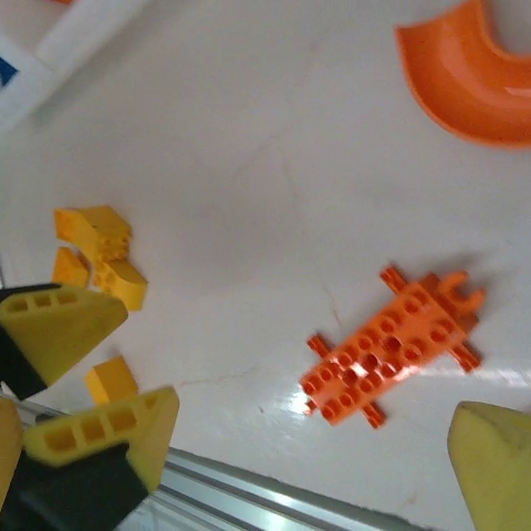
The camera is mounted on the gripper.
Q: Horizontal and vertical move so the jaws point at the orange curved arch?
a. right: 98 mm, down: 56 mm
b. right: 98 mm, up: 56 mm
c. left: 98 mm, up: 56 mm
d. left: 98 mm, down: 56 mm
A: b
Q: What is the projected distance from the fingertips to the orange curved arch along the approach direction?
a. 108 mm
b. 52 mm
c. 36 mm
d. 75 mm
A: a
